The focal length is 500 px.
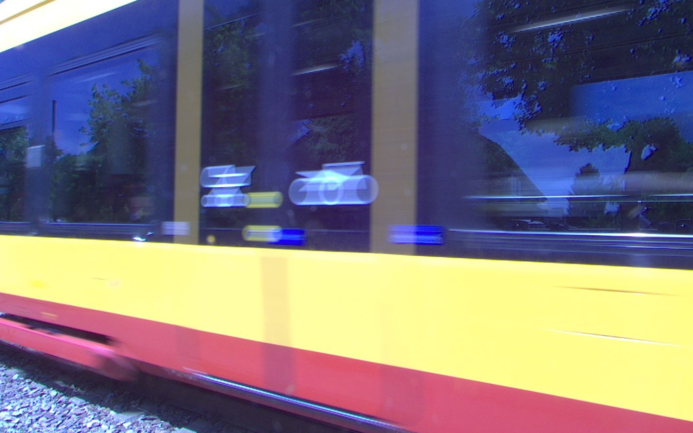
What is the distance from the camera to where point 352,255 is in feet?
7.78

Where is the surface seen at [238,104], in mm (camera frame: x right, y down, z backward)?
(-612, -613, -2846)

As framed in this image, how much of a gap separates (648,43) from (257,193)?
217cm

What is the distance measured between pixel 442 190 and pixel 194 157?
59.6 inches

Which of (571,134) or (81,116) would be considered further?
(81,116)

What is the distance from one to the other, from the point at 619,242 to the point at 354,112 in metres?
1.23

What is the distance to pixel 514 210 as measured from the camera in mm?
2184

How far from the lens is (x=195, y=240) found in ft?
10.1

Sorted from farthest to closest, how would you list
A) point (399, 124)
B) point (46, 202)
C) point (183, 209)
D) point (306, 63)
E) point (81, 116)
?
point (81, 116) > point (46, 202) > point (183, 209) > point (306, 63) > point (399, 124)

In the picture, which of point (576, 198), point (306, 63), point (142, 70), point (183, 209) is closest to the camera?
point (576, 198)

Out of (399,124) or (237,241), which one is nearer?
(399,124)

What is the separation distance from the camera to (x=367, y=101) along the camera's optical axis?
2.35m

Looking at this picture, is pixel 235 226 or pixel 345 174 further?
pixel 235 226

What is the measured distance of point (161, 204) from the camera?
11.0ft

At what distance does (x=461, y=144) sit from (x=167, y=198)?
219 centimetres

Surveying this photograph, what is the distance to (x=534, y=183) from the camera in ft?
6.58

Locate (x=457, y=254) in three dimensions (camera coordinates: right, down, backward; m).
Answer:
(0.47, 0.16, -2.09)

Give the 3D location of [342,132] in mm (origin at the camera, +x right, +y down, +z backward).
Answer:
(-17, -398, -2445)

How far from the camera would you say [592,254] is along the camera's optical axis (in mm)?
1779

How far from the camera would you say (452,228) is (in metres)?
2.15

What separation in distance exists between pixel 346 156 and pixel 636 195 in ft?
4.21

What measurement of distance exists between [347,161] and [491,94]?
2.53 m

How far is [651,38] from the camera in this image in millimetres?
2424
